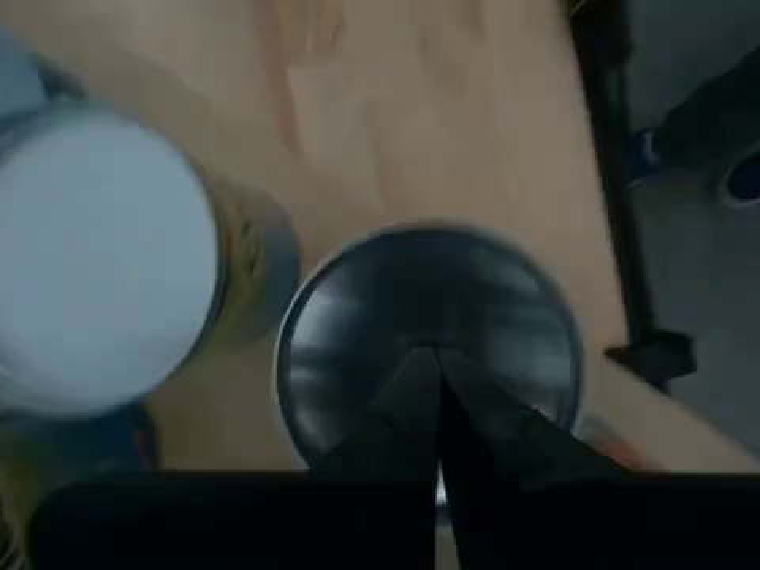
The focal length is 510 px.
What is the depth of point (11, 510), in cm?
13.4
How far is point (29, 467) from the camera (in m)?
0.146
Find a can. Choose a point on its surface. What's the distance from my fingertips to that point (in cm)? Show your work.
Where the fingertips would meet: pixel (443, 379), depth ~ 11.0 cm
Can: pixel (102, 268), depth ~ 11.2 cm
Ahead = object depth - fingertip depth = 11.2 - 11.0 = 0.2 cm
Right of the fingertips ~ -7.5 cm
Down from the fingertips ~ -2.4 cm
Total distance = sqrt(ahead**2 + right**2 + down**2) = sqrt(0.2**2 + (-7.5)**2 + (-2.4)**2) = 7.9 cm
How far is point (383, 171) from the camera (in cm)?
35.4
